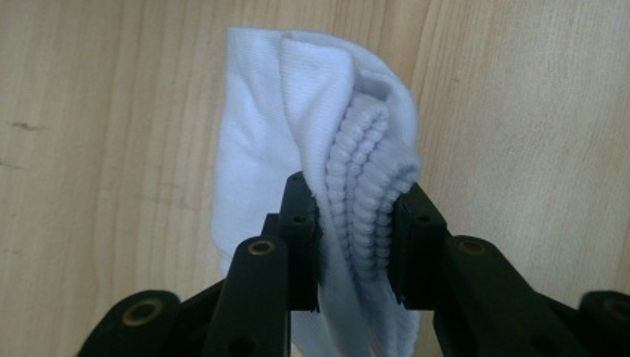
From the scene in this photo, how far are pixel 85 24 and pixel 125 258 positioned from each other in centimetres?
11.4

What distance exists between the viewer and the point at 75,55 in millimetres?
153

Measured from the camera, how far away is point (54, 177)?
15.7 centimetres

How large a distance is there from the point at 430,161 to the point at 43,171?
0.611ft

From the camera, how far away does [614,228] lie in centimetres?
14.3

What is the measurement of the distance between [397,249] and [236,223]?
0.07m

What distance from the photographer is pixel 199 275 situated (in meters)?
0.15

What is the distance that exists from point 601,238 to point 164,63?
21.6 centimetres

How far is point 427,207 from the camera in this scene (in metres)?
0.08

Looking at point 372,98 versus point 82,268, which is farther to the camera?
point 82,268

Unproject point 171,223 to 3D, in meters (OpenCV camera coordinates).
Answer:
(-0.068, 0.022, 0.154)

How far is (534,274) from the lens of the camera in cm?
14.6

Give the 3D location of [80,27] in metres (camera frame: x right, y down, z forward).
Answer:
(-0.111, -0.072, 0.152)

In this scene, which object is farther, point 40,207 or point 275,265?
point 40,207

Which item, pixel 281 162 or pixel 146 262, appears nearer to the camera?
pixel 281 162

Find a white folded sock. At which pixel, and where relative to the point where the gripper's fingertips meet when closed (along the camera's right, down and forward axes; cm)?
[312,156], offset (-1.1, -1.3, -2.2)

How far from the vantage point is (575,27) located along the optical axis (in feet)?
0.46

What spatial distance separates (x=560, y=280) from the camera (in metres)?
0.15
